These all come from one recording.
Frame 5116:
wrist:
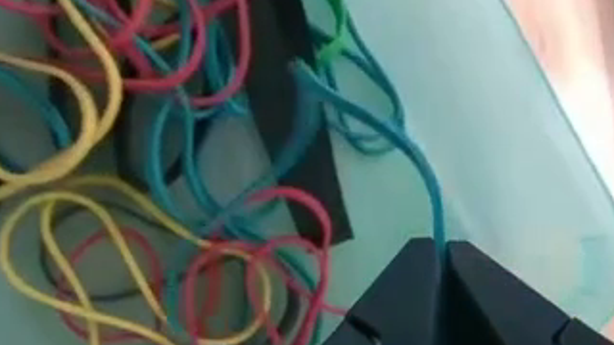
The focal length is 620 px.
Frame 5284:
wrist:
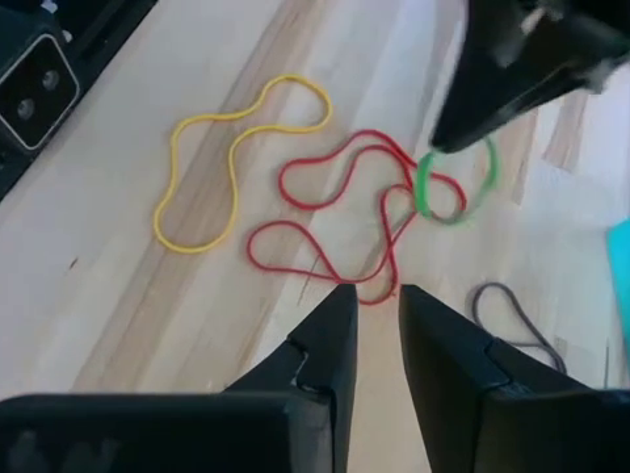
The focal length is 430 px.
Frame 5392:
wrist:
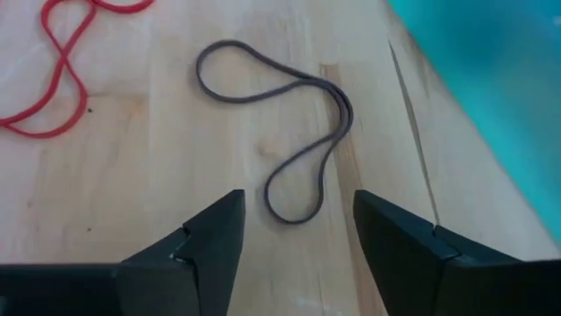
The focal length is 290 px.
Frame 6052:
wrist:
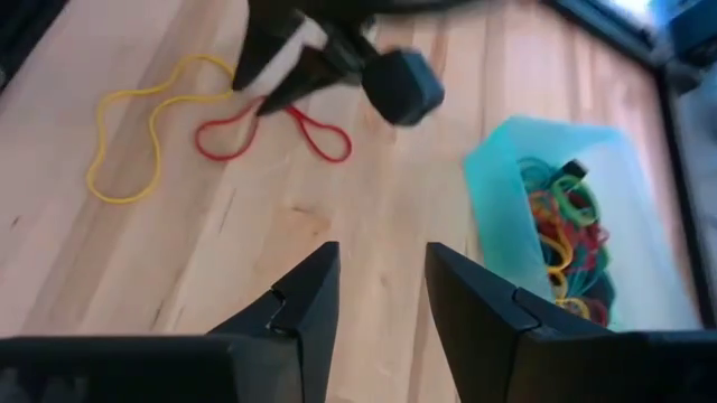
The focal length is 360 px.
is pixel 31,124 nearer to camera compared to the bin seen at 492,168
yes
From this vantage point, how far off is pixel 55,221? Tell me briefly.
Approximately 21.9 centimeters.
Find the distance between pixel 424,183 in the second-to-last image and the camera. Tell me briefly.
13.8 centimeters from the camera.
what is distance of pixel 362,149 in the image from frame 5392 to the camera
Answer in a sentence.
The depth is 14.1 centimeters.
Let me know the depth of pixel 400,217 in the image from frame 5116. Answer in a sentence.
It's roughly 23.0 centimeters from the lens.
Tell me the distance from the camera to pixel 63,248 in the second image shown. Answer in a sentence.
I'd estimate 21.5 centimeters.
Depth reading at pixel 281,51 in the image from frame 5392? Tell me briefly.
Approximately 15.5 centimeters.
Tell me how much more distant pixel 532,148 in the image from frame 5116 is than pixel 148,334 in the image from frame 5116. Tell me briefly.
About 7.7 centimeters.
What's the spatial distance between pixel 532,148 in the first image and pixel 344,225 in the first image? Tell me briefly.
Around 10.9 centimeters, point to point.
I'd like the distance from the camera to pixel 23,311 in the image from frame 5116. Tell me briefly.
18.2 centimeters or so.
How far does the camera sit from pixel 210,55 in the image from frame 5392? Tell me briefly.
Maybe 15.0 centimeters.
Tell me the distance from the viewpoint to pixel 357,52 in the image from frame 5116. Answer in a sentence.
It's 22.9 centimeters away.
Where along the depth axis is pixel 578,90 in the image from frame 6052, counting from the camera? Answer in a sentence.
Its depth is about 50.2 centimeters.
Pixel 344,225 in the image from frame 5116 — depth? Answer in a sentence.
Pixel 344,225 in the image from frame 5116 sits about 19.7 centimeters away.
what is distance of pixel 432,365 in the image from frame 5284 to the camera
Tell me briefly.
Looks like 8.1 centimeters.
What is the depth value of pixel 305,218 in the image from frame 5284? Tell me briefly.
Looks like 25.0 centimeters.
